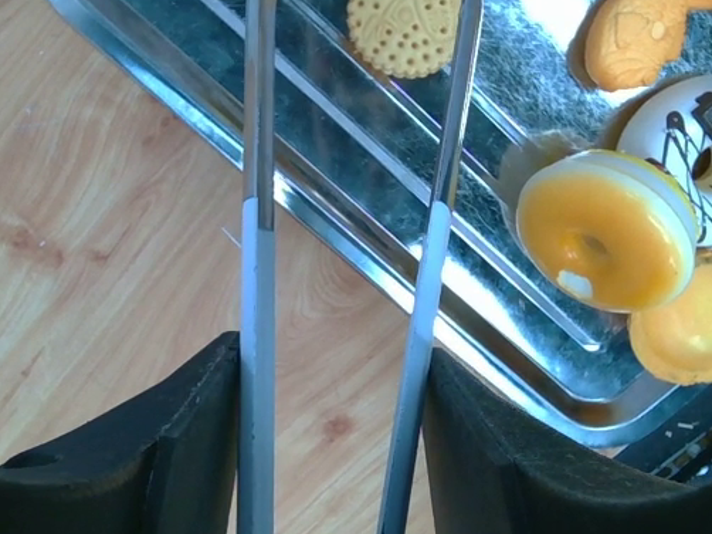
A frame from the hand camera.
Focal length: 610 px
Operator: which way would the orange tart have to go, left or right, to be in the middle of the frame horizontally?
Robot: left
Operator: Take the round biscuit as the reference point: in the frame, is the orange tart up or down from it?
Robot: down
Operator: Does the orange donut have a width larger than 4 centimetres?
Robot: yep
